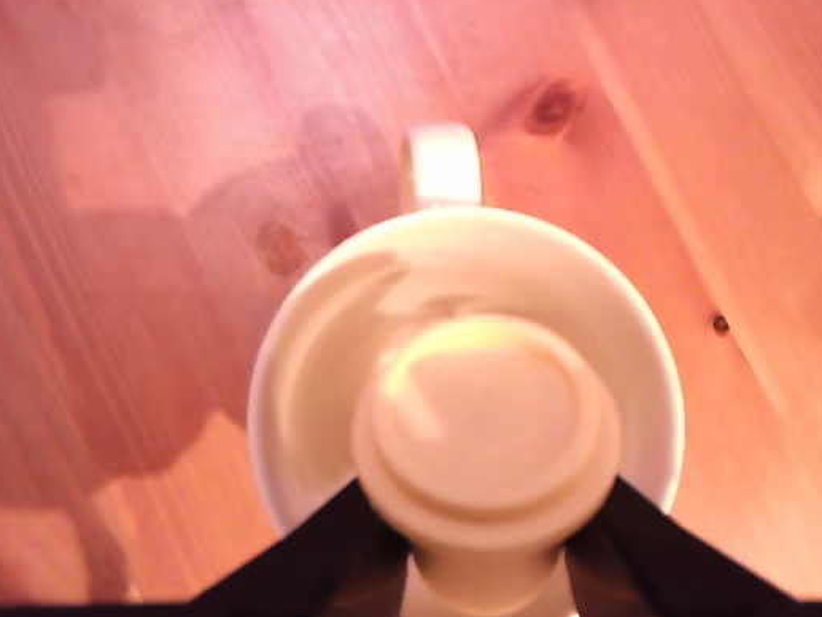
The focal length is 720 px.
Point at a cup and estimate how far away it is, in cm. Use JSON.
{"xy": [457, 285], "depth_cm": 16.4}
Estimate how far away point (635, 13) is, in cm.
24.1
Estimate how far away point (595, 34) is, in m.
0.238
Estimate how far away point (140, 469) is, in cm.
19.9
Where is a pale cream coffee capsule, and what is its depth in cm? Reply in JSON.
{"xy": [485, 428], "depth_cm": 9.2}
